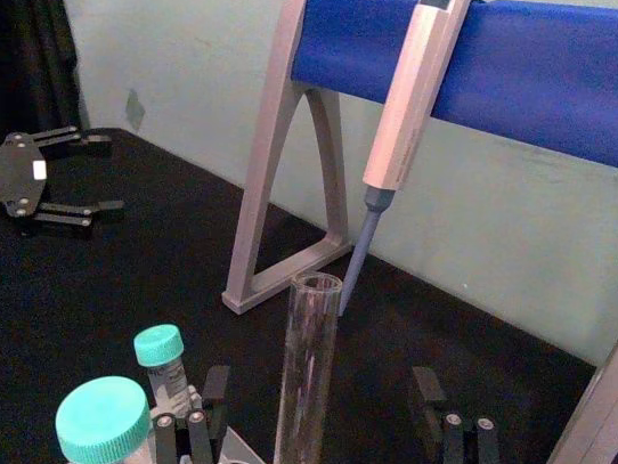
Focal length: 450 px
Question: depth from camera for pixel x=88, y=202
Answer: 23.0 inches.

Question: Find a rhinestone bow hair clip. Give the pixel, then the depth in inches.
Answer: I can't spot any rhinestone bow hair clip.

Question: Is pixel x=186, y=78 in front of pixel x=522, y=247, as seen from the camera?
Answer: No.

